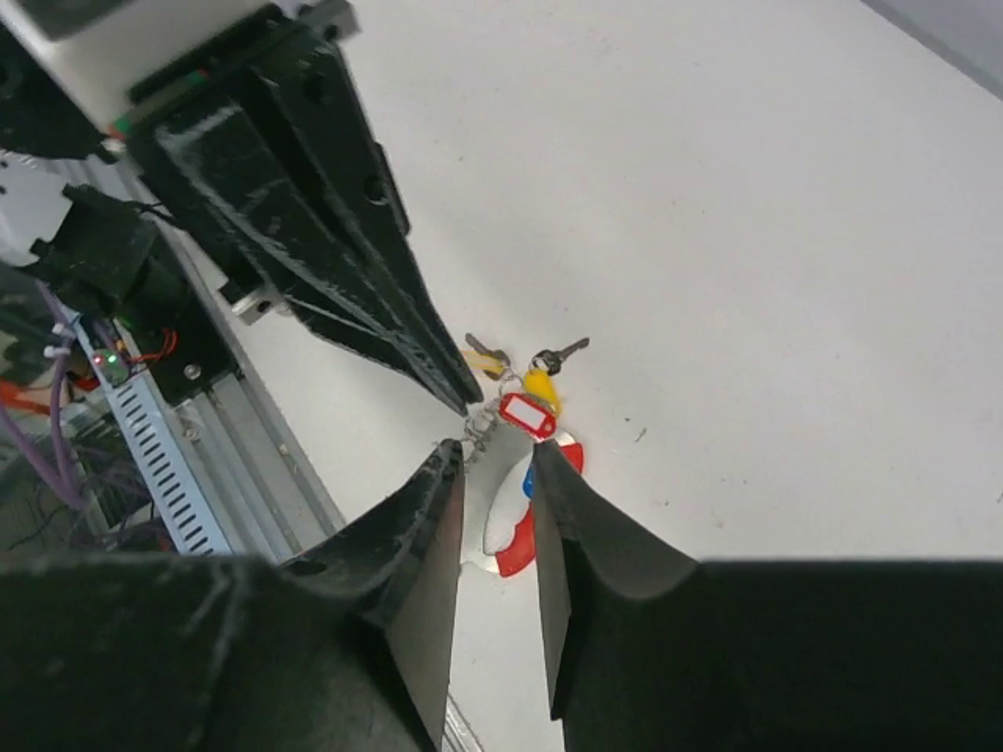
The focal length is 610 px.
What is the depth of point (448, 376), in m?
0.209
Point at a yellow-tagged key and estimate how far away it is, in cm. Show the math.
Position in the image: (538, 383)
Edge pixels: (526, 373), (561, 402)
Apparent size = √((561 − 526)² + (402 − 373)²) = 45 px
Real size ≈ 3.8 cm
Distance = focal length × real size ÷ apparent size = 610 × 3.8 ÷ 45 = 51.5 cm
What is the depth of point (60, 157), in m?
0.253
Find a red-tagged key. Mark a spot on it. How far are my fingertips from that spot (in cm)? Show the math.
Where the fingertips would meet: pixel (498, 452), depth ≈ 14.9 cm
Red-tagged key: pixel (517, 408), depth ≈ 50.4 cm
Forward = object depth − fingertip depth = 50.4 − 14.9 = 35.5 cm
Right of the fingertips ≈ 1.3 cm
Down from the fingertips ≈ 0.5 cm
Distance = √(forward² + right² + down²) = √(35.5² + 1.3² + 0.5²) = 35.5 cm
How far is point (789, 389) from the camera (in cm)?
49.0
